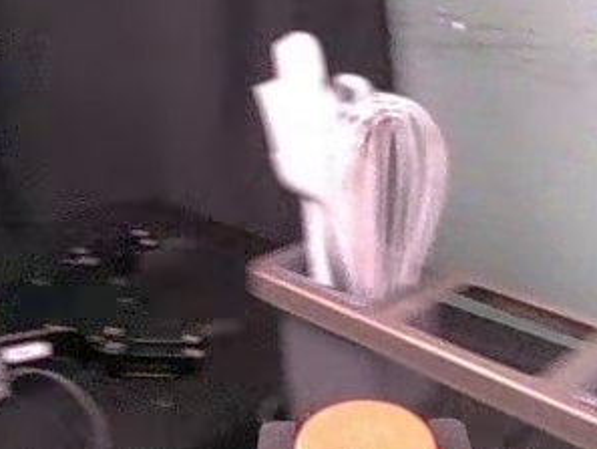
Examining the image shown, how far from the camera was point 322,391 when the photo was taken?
370mm

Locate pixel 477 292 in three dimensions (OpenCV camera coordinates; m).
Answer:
(0.076, 0.029, 0.339)

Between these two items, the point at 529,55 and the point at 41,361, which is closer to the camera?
the point at 41,361

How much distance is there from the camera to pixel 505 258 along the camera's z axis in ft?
3.200

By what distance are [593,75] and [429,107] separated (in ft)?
0.725

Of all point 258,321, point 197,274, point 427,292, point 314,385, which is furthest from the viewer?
point 197,274

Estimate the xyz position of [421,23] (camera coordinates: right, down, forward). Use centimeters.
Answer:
(15.0, -24.6, 95.0)

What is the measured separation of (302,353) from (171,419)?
0.642 feet

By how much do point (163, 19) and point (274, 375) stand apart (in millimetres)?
472

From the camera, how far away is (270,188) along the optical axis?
102.4 cm

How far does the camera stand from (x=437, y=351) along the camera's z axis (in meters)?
0.294

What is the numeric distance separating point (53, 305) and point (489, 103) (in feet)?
2.056

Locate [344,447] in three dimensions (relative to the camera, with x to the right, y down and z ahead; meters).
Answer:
(0.008, 0.039, 0.141)

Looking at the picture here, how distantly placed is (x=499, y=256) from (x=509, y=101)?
0.198m

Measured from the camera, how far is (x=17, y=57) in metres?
0.822

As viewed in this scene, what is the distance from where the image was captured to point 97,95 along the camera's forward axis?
2.893 feet

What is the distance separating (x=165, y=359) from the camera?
1.443 feet

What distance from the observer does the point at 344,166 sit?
33.7cm

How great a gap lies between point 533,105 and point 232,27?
361mm

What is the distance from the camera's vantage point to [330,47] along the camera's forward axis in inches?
37.84

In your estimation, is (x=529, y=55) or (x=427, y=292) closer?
(x=427, y=292)

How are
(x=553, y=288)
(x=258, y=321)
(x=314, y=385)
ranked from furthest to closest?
(x=553, y=288) → (x=258, y=321) → (x=314, y=385)

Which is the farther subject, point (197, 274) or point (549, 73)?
point (549, 73)
